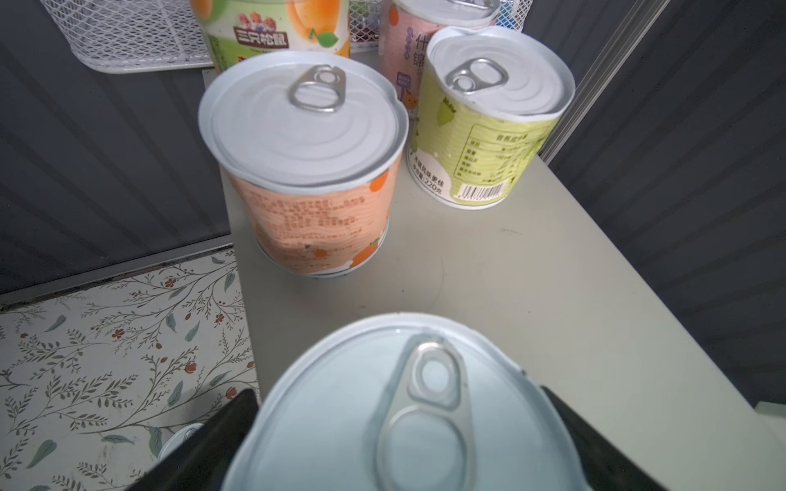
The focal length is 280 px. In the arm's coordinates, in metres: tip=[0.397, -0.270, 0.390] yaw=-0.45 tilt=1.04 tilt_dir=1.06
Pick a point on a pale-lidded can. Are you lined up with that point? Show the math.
Pale-lidded can: pixel (383, 429)
Going straight down, the gripper lands at: (391, 405)
Offset right in the picture ≈ -0.005 m
Offset up in the picture ≈ -0.007 m
Picture right, in the arm's axes = (cos(yaw), sin(yaw)) = (cos(-0.45), sin(-0.45)) = (0.900, -0.435)
Picture up, in the arm's axes = (-sin(yaw), cos(yaw)) = (0.435, 0.900)
Move = offset right × picture right + offset up × picture up = -0.005 × (0.900, -0.435) + (-0.007) × (0.435, 0.900) = (-0.008, -0.004) m
New position = tip + move = (0.397, -0.270) + (-0.008, -0.004) = (0.389, -0.274) m
Distance to move = √((-0.008)² + (-0.004)²) = 0.009 m
Lined up (within 0.02 m)? 0.009 < 0.02, so yes
